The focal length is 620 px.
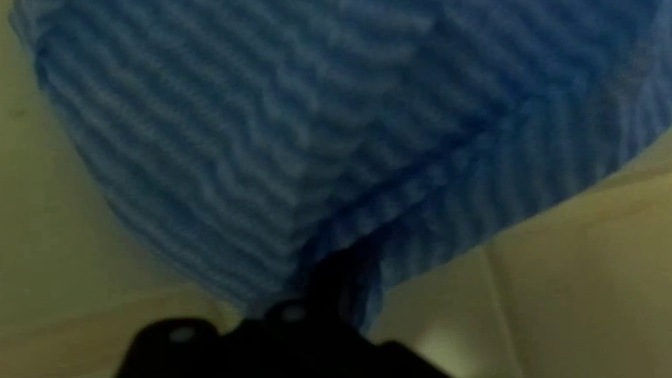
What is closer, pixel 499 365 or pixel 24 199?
pixel 24 199

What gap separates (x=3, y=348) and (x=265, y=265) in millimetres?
78

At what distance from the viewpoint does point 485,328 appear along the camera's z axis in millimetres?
191

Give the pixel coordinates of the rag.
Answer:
(364, 65)

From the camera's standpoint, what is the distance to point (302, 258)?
0.474 feet

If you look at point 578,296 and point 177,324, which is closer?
point 177,324

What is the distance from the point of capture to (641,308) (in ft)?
0.657

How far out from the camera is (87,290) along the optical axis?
0.532ft

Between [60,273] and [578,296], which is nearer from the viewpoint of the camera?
[60,273]

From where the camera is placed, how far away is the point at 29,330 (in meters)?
0.159

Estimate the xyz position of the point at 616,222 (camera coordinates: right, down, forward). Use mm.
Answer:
(97, 12, 207)

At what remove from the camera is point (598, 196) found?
207 mm

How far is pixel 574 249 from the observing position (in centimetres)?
20.2

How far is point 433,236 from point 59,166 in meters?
0.098

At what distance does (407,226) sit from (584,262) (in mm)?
87

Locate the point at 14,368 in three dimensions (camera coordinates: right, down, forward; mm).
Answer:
(-83, 47, 173)

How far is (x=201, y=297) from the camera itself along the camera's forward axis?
172 mm

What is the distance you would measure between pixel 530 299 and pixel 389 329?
0.048 meters
